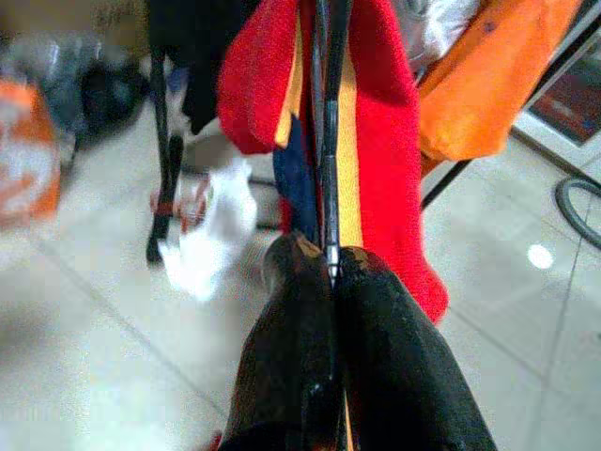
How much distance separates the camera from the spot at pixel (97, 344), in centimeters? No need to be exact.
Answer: Roughly 71 centimeters.
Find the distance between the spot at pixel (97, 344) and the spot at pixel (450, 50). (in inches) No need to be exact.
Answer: Around 30 inches, point to point.
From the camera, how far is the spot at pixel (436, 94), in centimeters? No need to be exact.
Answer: I'd estimate 51 centimeters.
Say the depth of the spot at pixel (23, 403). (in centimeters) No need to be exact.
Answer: Estimated at 64 centimeters.
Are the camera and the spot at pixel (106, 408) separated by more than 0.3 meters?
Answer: yep
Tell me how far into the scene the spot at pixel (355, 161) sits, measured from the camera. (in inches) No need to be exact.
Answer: The depth is 5 inches.
